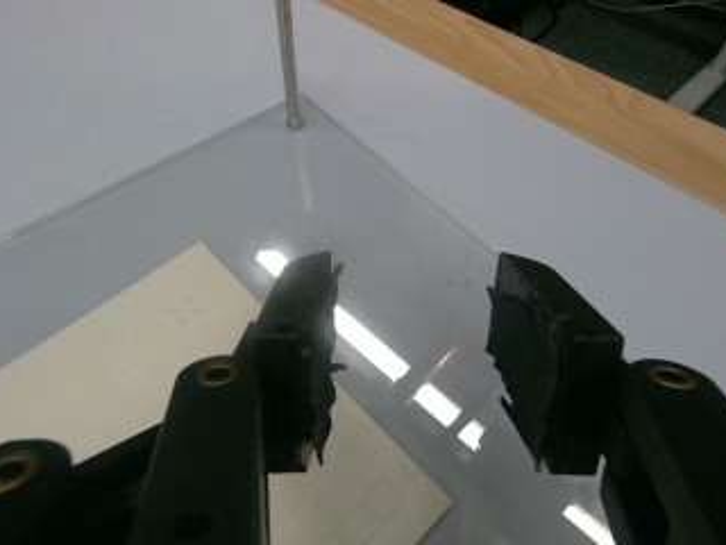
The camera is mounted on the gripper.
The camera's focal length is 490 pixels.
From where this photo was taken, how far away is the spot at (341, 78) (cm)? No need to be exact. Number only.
27
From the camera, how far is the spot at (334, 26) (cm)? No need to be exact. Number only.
30
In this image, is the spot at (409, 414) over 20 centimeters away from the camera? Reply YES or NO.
NO
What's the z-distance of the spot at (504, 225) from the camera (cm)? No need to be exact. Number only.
21
